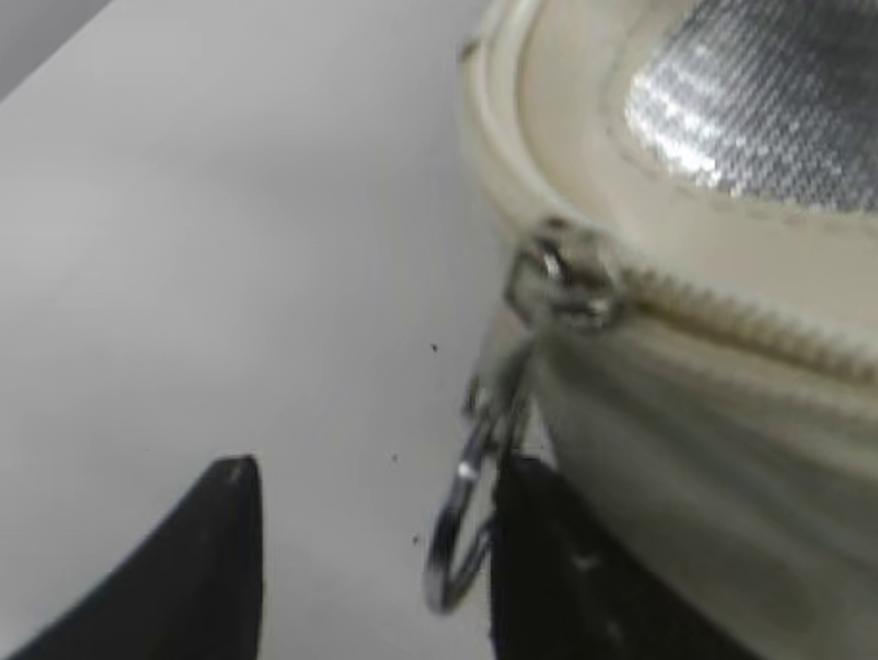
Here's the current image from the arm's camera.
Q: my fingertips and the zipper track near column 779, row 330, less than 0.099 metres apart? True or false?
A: True
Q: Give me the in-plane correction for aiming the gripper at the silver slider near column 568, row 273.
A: Right: 0.017 metres; up: 0.044 metres
